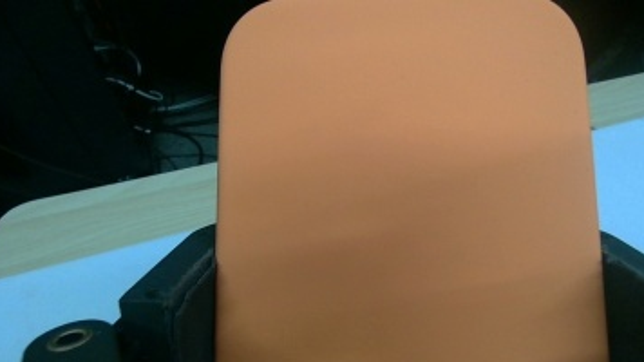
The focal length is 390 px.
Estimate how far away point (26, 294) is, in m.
0.26
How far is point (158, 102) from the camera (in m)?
1.55
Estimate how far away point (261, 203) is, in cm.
7.6
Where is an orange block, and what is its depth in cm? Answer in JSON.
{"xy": [402, 225], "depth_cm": 7.6}
